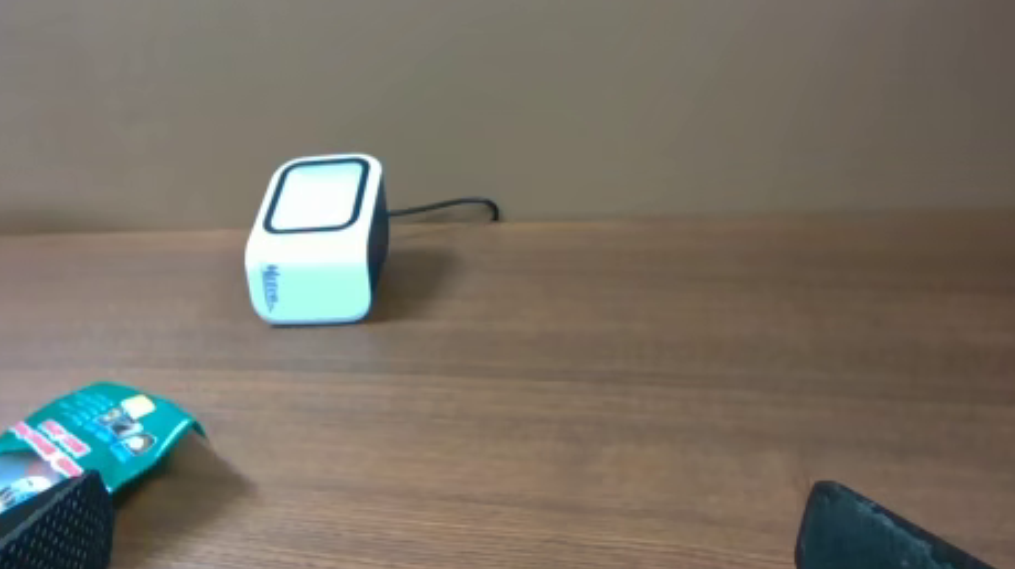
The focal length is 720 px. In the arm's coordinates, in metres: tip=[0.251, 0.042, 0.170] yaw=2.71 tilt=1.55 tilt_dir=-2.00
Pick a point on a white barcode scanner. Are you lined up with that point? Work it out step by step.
White barcode scanner: pixel (316, 245)
Where the gripper would land if lowered vertically: below the image
Error right in the image ≈ -0.111 m
Error up in the image ≈ 0.378 m
Image right, in the arm's axes = (cos(yaw), sin(yaw)) = (cos(2.71), sin(2.71)) = (-0.908, 0.418)
Image up, in the arm's axes = (-sin(yaw), cos(yaw)) = (-0.418, -0.908)
Move = error right * image right + error up * image up = -0.111 * (-0.908, 0.418) + 0.378 * (-0.418, -0.908) = (-0.057, -0.390) m
Target = tip + move = (0.251, 0.042) + (-0.057, -0.390) = (0.194, -0.348) m
Length of the move = sqrt((-0.057)^2 + (-0.390)^2) = 0.394 m
Lined up (within 0.02 m)? 0.394 >= 0.02, so no
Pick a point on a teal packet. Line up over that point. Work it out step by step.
Teal packet: pixel (111, 428)
Where the gripper would land if lowered vertically: below the image
Error right in the image ≈ -0.197 m
Error up in the image ≈ 0.223 m
Image right, in the arm's axes = (cos(yaw), sin(yaw)) = (cos(2.71), sin(2.71)) = (-0.908, 0.418)
Image up, in the arm's axes = (-sin(yaw), cos(yaw)) = (-0.418, -0.908)
Move = error right * image right + error up * image up = -0.197 * (-0.908, 0.418) + 0.223 * (-0.418, -0.908) = (0.086, -0.285) m
Target = tip + move = (0.251, 0.042) + (0.086, -0.285) = (0.337, -0.243) m
Length of the move = sqrt(0.086^2 + (-0.285)^2) = 0.298 m
Lined up to begin with (within 0.02 m)? 0.298 >= 0.02, so no
